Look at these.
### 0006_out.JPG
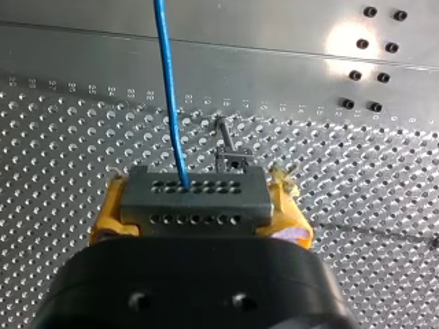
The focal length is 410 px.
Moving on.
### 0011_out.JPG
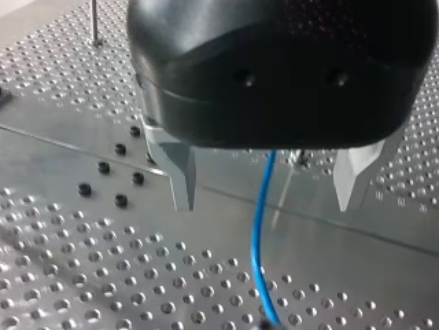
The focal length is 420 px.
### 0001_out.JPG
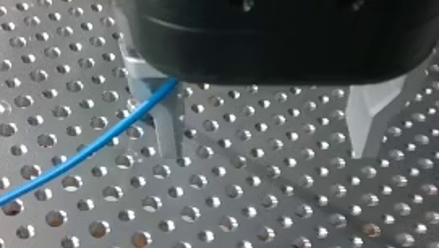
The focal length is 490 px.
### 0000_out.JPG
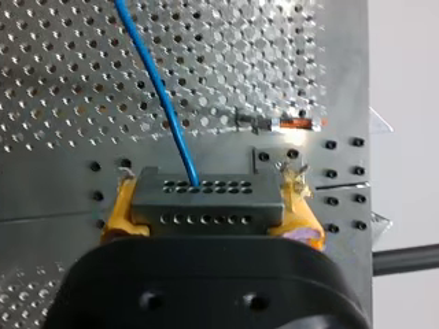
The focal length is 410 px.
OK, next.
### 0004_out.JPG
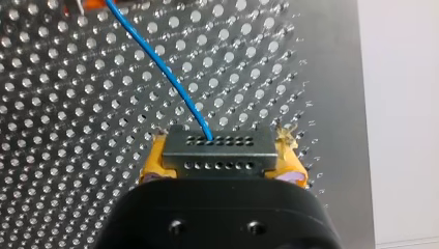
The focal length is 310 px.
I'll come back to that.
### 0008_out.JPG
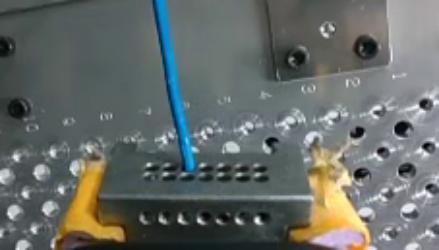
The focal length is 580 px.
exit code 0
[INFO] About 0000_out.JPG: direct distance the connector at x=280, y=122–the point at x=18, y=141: 26.3 cm.
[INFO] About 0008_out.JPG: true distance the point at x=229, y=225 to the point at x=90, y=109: 18.8 cm.
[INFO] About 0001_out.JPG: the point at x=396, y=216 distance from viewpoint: 27.4 cm.
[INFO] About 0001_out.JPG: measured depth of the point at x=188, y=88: 29.6 cm.
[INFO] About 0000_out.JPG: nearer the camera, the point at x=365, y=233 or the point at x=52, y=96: The point at x=52, y=96.
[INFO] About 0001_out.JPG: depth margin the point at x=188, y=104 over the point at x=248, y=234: 4.4 cm.
